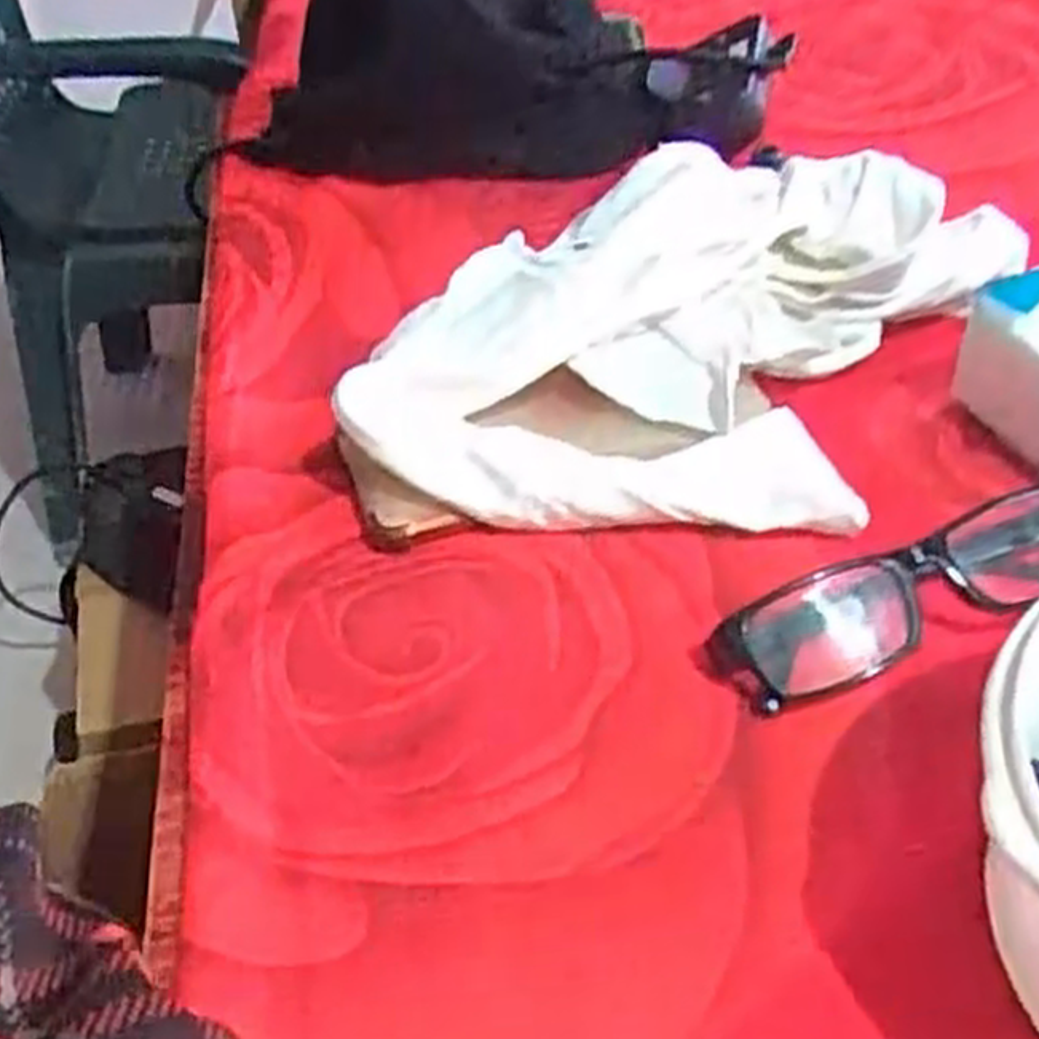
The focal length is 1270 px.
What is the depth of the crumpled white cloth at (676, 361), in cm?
49.6
